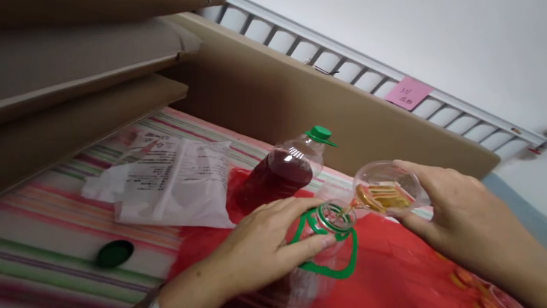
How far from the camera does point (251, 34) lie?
801 millimetres

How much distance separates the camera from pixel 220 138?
75.4 cm

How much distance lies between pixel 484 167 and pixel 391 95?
1.876ft

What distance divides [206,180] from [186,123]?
347 mm

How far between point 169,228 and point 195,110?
0.56 m

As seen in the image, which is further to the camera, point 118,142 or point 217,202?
point 118,142

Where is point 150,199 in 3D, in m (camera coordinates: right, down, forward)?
(-0.213, 0.100, 0.462)

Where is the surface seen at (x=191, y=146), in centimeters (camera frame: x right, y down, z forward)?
(-18.8, -2.7, 57.3)

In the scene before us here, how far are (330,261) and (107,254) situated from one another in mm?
316

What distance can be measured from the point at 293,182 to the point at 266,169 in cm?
6.7

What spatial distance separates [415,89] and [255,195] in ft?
2.65

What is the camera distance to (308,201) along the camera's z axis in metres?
0.27

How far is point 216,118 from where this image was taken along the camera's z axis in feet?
2.83

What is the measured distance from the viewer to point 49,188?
0.46 metres

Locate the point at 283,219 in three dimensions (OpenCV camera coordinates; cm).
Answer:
(1.1, 8.3, 24.9)

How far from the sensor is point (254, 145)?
32.15 inches

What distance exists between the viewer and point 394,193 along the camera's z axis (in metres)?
0.29

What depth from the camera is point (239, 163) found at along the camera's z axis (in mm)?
696

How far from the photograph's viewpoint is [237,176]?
64.0 cm
